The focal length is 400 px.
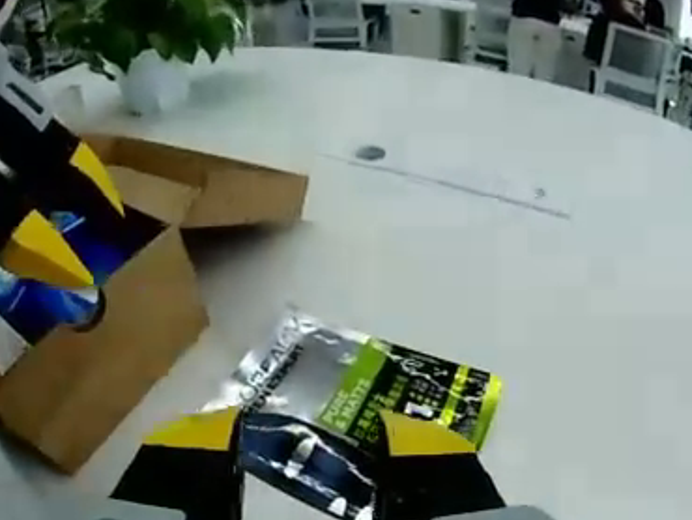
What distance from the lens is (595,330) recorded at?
0.27 meters

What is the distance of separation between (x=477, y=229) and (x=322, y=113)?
1.148 ft

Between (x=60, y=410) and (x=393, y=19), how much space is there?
10.371 ft

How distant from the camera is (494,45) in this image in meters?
2.43

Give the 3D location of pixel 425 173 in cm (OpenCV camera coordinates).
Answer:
(9.4, -9.9, 44.7)

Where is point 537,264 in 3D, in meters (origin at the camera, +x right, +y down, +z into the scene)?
(0.171, 0.007, 0.325)

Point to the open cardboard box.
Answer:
(92, 309)

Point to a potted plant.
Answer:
(148,28)

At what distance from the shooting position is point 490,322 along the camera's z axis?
279 millimetres

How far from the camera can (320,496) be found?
0.608 ft

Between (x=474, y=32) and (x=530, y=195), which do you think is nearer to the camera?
(x=530, y=195)

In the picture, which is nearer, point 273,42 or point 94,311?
point 94,311

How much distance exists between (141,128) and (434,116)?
1.632ft

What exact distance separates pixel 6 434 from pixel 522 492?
0.34 metres

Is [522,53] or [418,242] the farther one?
[522,53]

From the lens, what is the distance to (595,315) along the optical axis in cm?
27.7

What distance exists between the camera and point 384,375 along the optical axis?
0.807ft

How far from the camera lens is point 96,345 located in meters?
0.18

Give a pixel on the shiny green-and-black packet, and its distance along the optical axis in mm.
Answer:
(360, 408), 228 mm

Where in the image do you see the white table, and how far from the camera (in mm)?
[625,309], 278 mm

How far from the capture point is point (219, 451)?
81 millimetres
